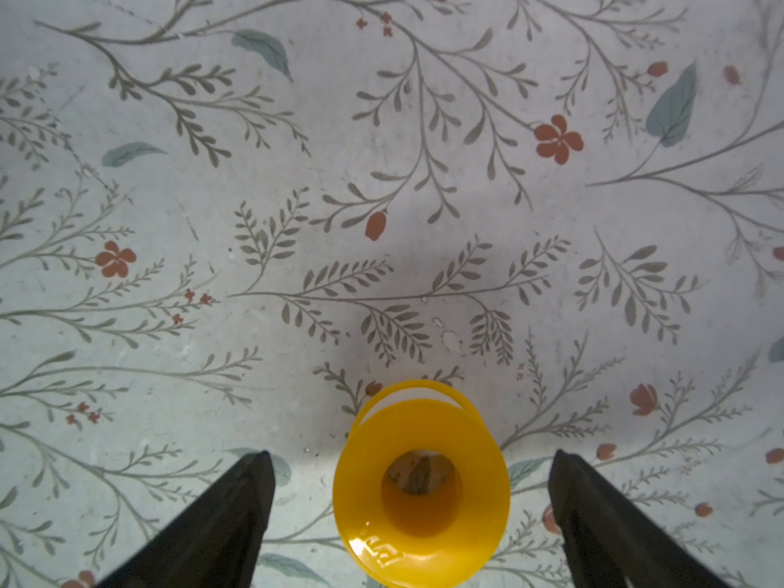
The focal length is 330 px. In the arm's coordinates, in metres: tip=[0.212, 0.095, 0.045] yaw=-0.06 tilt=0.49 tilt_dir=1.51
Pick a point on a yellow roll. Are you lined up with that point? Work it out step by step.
Yellow roll: pixel (425, 540)
Where the gripper would land: (411, 460)
Gap right in the image ~ 0.004 m
Gap up in the image ~ -0.024 m
Image right, in the arm's axes = (cos(yaw), sin(yaw)) = (cos(-0.06), sin(-0.06)) = (0.998, -0.060)
Image up, in the arm's axes = (-sin(yaw), cos(yaw)) = (0.060, 0.998)
Move = gap right * image right + gap up * image up = 0.004 * (0.998, -0.060) + (-0.024) * (0.060, 0.998) = (0.003, -0.024) m
New position = tip + move = (0.212, 0.095) + (0.003, -0.024) = (0.215, 0.071) m
Distance to move = sqrt(0.003**2 + (-0.024)**2) = 0.024 m
Lined up (within 0.02 m)? 0.024 >= 0.02, so no
